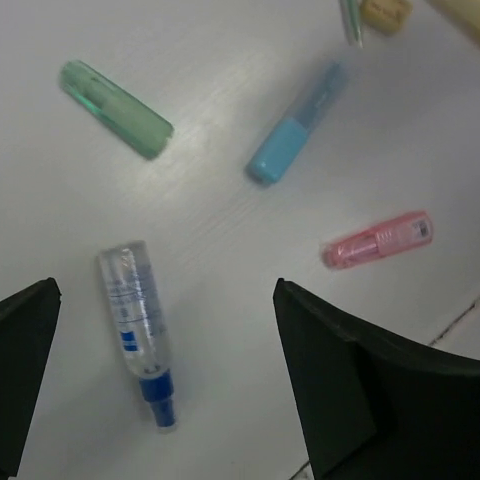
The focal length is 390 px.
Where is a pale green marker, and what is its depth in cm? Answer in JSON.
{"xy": [137, 125], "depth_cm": 26.6}
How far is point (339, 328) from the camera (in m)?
0.094
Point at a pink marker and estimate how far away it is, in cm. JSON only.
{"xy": [406, 232], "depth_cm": 30.1}
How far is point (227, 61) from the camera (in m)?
0.284
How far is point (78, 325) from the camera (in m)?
0.274
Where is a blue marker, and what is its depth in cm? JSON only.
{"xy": [293, 130], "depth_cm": 27.7}
